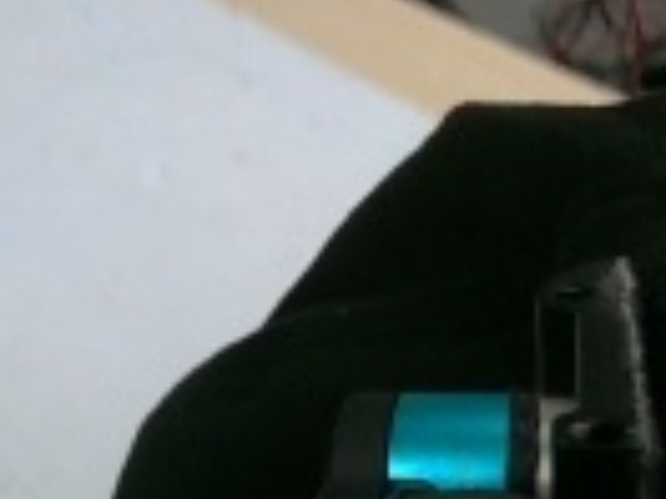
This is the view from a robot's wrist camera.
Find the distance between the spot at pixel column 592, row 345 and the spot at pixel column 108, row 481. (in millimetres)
It's about 272 millimetres.
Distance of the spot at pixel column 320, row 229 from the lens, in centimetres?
Looks like 40.8 centimetres.
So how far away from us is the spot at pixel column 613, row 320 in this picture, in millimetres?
Depth: 93 millimetres.
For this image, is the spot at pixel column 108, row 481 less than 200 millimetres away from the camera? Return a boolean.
false
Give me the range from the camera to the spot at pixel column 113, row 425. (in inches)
14.1 inches, roughly.
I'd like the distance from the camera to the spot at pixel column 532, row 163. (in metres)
Roughly 0.167 metres.
